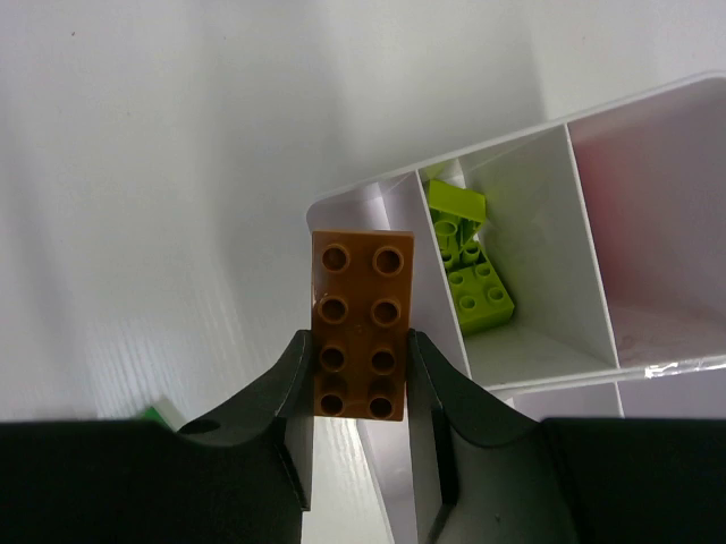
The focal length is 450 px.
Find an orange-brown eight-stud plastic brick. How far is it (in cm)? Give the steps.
Position in the image: (363, 323)
Edges: (358, 418), (363, 232)
Apparent span = sqrt((363 - 358)^2 + (418 - 232)^2) = 186 px
Actual span ≈ 5.6 cm
Depth = focal length * actual span / apparent span = 450 * 5.6 / 186 = 13.5 cm
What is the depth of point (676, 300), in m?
0.188
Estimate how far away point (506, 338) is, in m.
0.227
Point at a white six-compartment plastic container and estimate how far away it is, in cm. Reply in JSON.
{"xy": [539, 285], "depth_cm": 20.8}
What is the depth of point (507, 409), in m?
0.076
